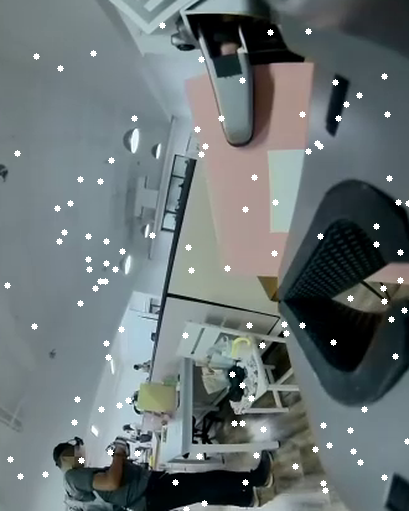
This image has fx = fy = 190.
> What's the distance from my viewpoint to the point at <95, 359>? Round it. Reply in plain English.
Depth: 11ft.
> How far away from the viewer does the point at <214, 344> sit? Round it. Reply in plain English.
Looks like 4ft.
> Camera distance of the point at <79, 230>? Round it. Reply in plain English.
Around 13ft.
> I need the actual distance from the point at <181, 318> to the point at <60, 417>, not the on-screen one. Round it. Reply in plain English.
The distance is about 12ft.
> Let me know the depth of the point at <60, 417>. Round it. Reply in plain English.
7ft from the camera.
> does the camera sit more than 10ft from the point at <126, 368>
Yes
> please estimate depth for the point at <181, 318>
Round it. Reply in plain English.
About 4ft from the camera.
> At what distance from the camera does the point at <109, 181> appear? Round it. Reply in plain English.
That's 16ft.
